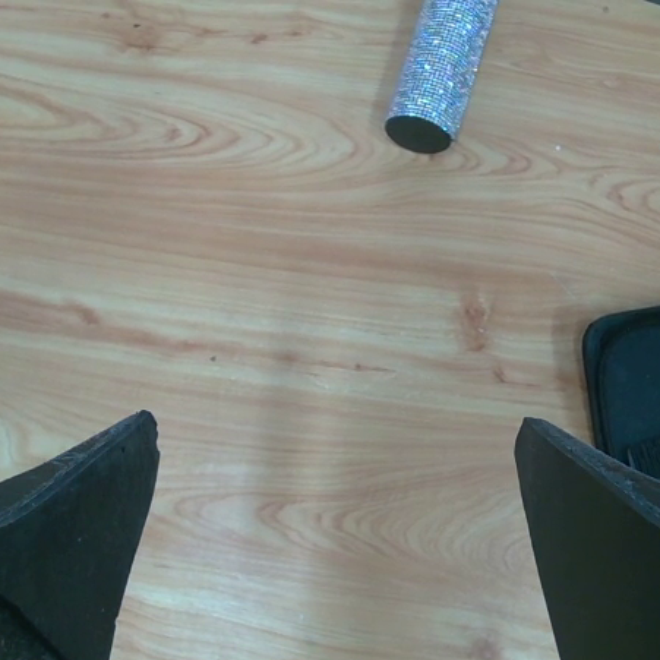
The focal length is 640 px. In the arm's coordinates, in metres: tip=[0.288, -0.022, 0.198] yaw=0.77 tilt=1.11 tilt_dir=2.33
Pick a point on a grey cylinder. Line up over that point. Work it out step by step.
Grey cylinder: at (445, 54)
Spot straight below the gripper: (330, 468)
Error right in the picture ≈ 0.058 m
Error up in the picture ≈ 0.215 m
Picture right, in the arm's axes = (cos(yaw), sin(yaw)) = (cos(0.77), sin(0.77)) = (0.718, 0.696)
Picture up, in the arm's axes = (-sin(yaw), cos(yaw)) = (-0.696, 0.718)
Move = error right · picture right + error up · picture up = 0.058 · (0.718, 0.696) + 0.215 · (-0.696, 0.718) = (-0.108, 0.195) m
Goal = tip + move = (0.288, -0.022) + (-0.108, 0.195) = (0.180, 0.173) m
Distance to move = √((-0.108)² + 0.195²) = 0.223 m
Lined up before moving (within 0.02 m)? 0.223 ≥ 0.02, so no
